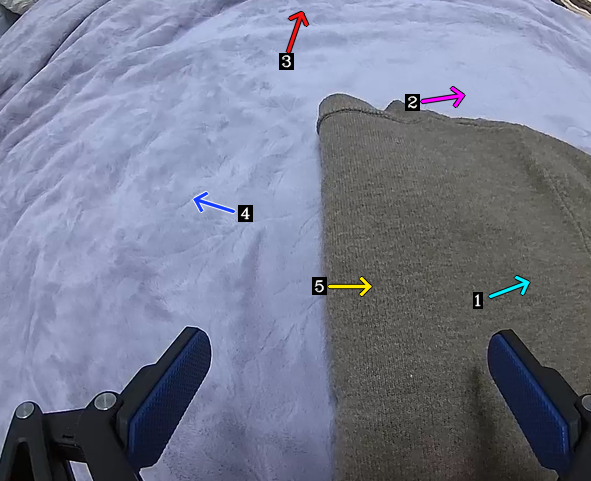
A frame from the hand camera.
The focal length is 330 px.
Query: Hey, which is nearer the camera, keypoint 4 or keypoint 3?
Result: keypoint 4
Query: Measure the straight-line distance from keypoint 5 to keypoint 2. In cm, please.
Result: 25.2 cm
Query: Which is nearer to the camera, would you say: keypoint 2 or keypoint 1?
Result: keypoint 1
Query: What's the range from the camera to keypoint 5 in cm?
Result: 15.2 cm
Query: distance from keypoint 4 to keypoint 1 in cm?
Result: 23.4 cm
